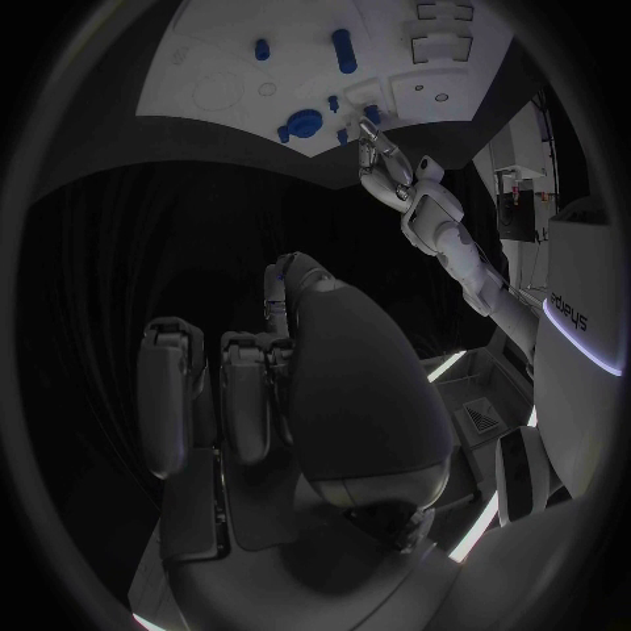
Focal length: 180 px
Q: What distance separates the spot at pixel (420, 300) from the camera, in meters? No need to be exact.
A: About 1.11 meters.
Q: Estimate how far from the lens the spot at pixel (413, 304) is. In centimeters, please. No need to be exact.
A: It's roughly 112 centimeters from the lens.
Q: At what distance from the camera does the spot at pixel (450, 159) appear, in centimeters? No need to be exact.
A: Estimated at 39 centimeters.
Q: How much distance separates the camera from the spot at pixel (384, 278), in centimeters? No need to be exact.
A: Roughly 107 centimeters from the viewpoint.
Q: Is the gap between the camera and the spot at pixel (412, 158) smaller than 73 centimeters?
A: yes
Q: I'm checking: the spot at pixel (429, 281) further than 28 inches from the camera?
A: yes
